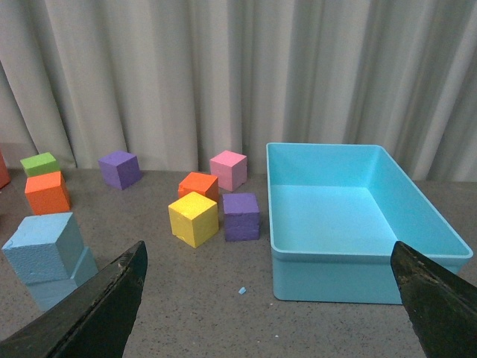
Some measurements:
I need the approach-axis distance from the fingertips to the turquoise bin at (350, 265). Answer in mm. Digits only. 181
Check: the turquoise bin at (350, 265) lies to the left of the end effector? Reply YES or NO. NO
